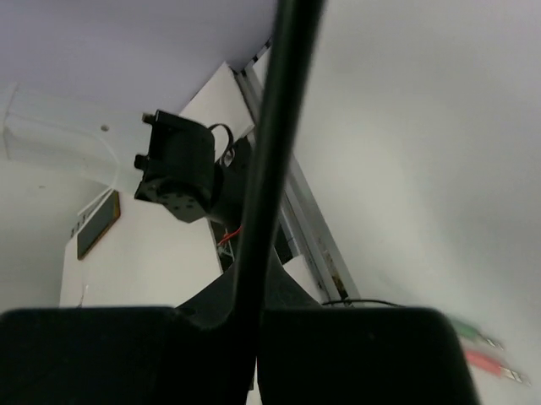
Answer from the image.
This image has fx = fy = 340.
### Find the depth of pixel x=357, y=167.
32.2 cm

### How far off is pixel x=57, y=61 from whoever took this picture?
50.1 cm

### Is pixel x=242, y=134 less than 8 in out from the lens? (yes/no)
no

